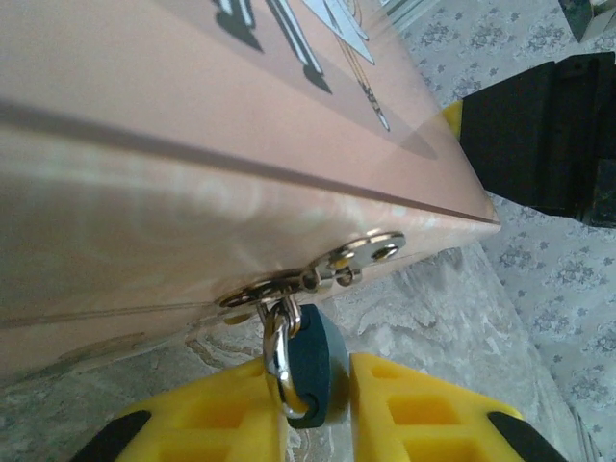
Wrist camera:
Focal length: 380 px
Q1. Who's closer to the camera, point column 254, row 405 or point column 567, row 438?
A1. point column 254, row 405

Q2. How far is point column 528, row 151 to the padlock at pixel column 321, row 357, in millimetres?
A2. 132

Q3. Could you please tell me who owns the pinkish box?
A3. I'm sorry, but I can't tell who owns the box from this photo.

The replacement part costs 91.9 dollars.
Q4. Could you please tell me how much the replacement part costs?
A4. The replacement part costs 91.9 dollars.

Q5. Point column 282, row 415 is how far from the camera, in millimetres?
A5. 72

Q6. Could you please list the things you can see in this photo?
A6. I can see a pinkish box with a metal latch, a small dark padlock, yellow gripper fingers, a black object with a bit of yellow, a marbled surface and a floral-patterned background.

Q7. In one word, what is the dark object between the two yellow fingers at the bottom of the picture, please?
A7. Padlock

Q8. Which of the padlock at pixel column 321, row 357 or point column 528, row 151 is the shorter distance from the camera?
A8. padlock at pixel column 321, row 357

